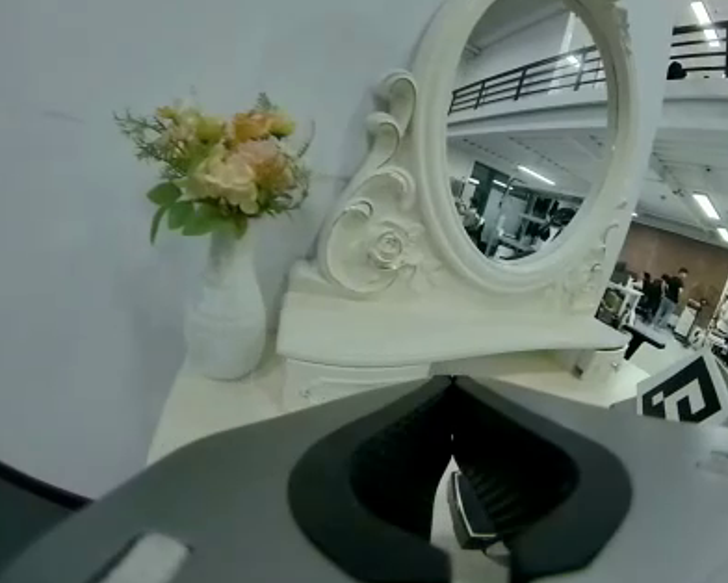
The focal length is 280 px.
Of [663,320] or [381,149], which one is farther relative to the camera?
[663,320]

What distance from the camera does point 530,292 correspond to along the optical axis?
19.57 inches

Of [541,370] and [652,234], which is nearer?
[541,370]

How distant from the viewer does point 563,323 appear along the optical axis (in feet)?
1.669

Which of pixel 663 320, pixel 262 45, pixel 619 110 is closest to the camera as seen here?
pixel 262 45

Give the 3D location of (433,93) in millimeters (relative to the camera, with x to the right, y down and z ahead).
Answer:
(79, -260, 305)

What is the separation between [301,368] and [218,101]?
336 millimetres

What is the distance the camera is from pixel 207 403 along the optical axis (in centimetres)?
31.4

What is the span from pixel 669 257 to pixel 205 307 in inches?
234.24

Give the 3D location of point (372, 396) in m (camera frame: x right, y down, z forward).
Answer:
(0.002, 0.036, 0.098)

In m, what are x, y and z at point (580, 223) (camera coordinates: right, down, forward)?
(0.475, -0.142, 0.486)

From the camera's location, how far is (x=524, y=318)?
49.8 cm

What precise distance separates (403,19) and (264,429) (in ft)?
1.531

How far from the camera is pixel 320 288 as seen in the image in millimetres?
409

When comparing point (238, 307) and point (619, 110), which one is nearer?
point (238, 307)

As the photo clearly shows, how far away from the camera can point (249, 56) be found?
0.289 meters

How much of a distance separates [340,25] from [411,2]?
0.110 meters

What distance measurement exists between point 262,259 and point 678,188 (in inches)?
197.76

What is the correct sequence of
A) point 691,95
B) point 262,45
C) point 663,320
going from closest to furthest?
point 262,45, point 691,95, point 663,320

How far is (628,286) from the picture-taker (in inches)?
140.94

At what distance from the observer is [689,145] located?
4.318 feet

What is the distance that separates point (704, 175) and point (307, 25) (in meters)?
4.522

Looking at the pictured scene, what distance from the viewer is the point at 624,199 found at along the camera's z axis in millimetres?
441
